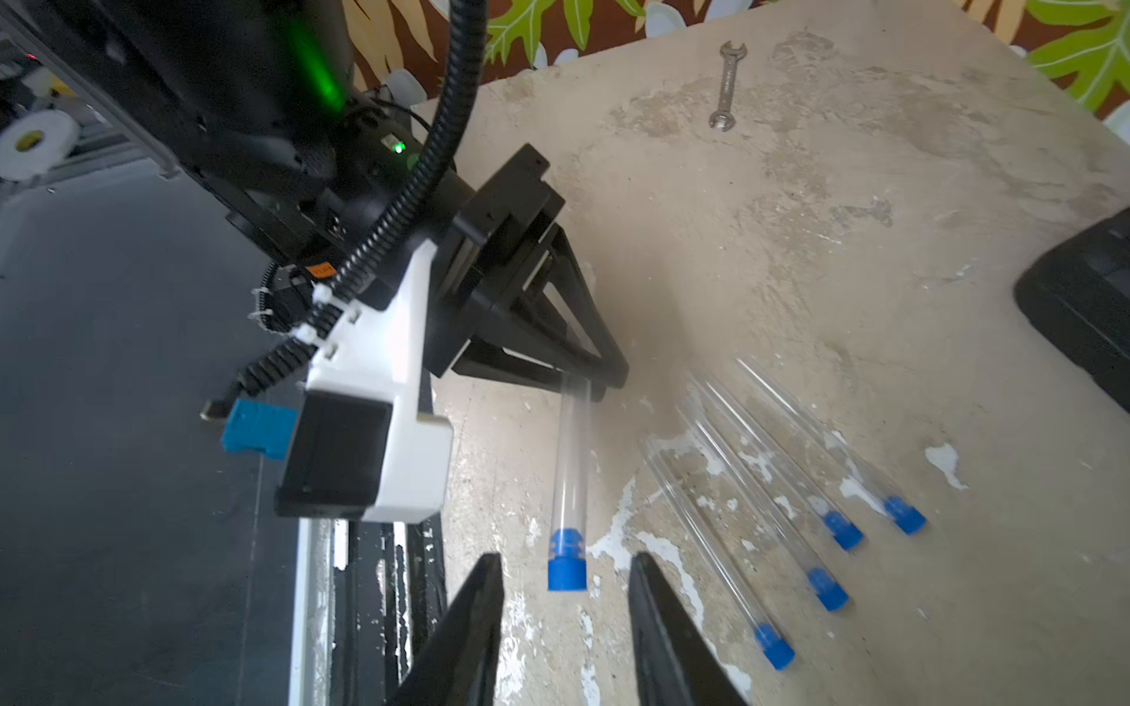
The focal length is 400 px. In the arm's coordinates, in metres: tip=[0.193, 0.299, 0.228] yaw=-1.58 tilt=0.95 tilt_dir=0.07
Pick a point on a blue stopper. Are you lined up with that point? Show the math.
Blue stopper: at (827, 589)
Where the gripper would land if lowered straight down: (581, 577)
Offset right in the image ≈ 0.151 m
Offset up in the image ≈ -0.006 m
Image right, in the arm's axes = (cos(yaw), sin(yaw)) = (cos(-1.58), sin(-1.58)) = (-0.009, -1.000)
Image up, in the arm's axes = (-sin(yaw), cos(yaw)) = (1.000, -0.009)
Move = offset right × image right + offset up × image up = 0.151 × (-0.009, -1.000) + (-0.006) × (1.000, -0.009) = (-0.007, -0.151) m
New position = tip + move = (0.193, 0.299) + (-0.007, -0.151) = (0.186, 0.148) m
Distance to move = √((-0.007)² + (-0.151)²) = 0.151 m
Lined up (within 0.02 m)? 0.151 ≥ 0.02, so no
